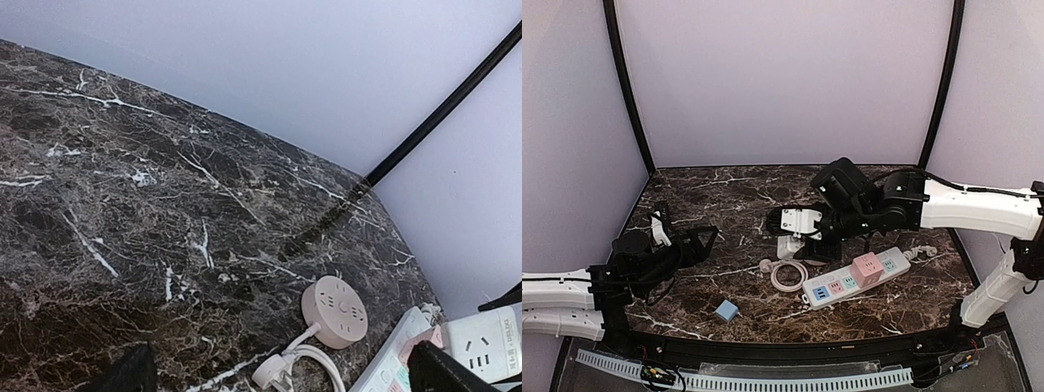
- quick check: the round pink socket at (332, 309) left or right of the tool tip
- Right
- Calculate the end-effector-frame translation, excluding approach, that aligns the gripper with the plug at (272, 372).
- Left: 0.010 m; down: 0.157 m
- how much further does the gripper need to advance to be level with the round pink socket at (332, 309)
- 0.224 m
